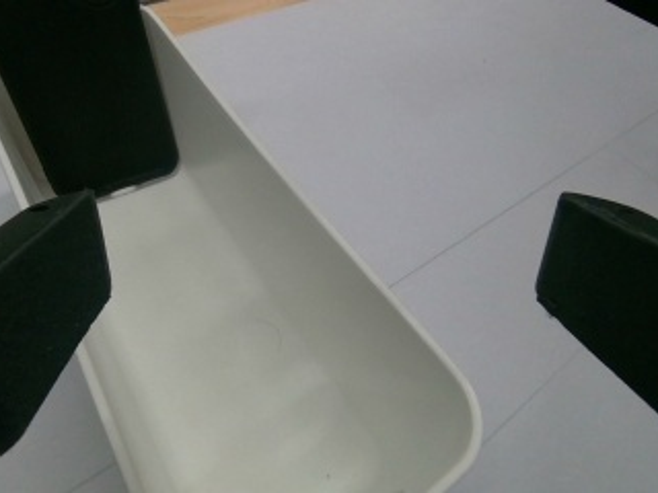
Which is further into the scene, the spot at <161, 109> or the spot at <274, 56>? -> the spot at <274, 56>
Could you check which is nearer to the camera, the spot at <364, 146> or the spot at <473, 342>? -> the spot at <473, 342>
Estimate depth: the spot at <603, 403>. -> 249 millimeters
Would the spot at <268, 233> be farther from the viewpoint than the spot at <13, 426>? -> yep
